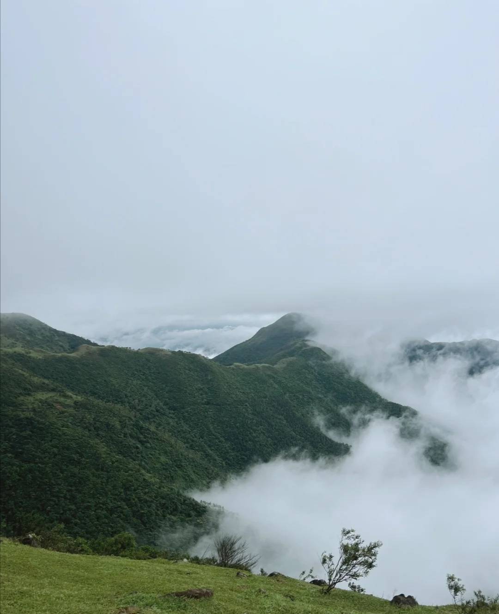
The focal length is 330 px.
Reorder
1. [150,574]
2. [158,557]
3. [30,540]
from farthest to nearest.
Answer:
[158,557] > [30,540] > [150,574]

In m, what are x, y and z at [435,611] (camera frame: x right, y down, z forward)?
(22.63, 37.08, 40.59)

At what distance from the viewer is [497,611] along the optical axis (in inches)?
1406

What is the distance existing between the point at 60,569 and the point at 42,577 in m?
4.18

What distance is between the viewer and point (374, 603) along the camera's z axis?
1652 inches

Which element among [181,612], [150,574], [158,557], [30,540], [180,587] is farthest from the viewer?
[158,557]

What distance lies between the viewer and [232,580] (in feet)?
133

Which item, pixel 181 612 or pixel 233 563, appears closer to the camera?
pixel 181 612

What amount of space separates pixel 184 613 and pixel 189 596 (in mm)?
3715

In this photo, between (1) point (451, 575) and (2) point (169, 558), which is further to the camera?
(2) point (169, 558)

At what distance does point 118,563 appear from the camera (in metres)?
43.9

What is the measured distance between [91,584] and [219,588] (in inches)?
512

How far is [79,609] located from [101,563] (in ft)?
69.0

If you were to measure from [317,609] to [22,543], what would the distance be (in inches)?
1740

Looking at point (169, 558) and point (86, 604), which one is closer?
point (86, 604)

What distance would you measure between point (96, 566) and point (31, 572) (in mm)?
9333

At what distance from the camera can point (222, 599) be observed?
3141 cm

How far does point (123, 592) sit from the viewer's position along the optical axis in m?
30.8

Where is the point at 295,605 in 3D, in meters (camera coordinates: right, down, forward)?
(4.44, 29.16, 32.56)

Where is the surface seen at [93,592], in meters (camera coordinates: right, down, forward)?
(-14.07, 25.71, 30.02)

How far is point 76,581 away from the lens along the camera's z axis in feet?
110

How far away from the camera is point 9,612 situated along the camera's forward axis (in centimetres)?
2298

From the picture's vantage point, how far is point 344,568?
43.4 m
